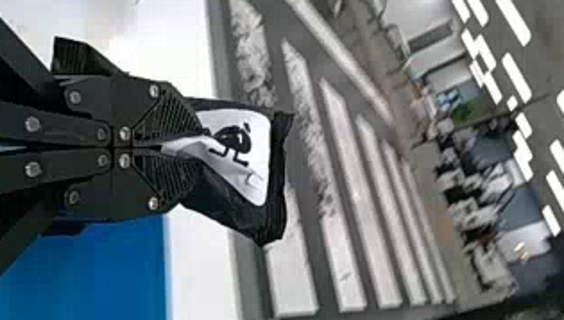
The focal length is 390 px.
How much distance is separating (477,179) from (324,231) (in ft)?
17.961

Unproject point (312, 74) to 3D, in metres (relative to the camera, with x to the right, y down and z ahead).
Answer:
(0.306, -0.851, 3.810)

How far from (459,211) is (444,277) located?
6.713 ft

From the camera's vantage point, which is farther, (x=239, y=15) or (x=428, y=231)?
(x=428, y=231)

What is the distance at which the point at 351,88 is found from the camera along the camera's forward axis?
5063 millimetres

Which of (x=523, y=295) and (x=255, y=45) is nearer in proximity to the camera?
(x=523, y=295)

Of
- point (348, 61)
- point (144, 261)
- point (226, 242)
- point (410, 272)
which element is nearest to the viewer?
point (144, 261)

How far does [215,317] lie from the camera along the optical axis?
43.3 centimetres

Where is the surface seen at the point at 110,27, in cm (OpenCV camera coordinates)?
(-20.0, -15.6, 47.0)

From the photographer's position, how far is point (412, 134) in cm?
704.8

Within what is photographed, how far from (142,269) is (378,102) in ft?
20.445

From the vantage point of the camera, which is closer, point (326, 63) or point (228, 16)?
point (228, 16)

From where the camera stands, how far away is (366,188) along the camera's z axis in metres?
3.873

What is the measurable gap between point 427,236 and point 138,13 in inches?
226.23

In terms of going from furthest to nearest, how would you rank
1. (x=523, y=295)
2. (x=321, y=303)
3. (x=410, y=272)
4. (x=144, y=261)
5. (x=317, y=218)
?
(x=410, y=272), (x=317, y=218), (x=321, y=303), (x=523, y=295), (x=144, y=261)

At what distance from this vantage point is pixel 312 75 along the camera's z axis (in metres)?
3.792

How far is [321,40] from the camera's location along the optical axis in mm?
4706

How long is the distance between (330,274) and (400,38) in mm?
6420

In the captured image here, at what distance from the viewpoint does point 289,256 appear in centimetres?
214.5

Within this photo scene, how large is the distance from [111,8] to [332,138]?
10.410 feet

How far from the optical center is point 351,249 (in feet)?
9.682

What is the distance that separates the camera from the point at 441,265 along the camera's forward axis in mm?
5647

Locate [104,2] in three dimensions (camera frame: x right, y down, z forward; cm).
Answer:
(-21.1, -18.9, 48.0)
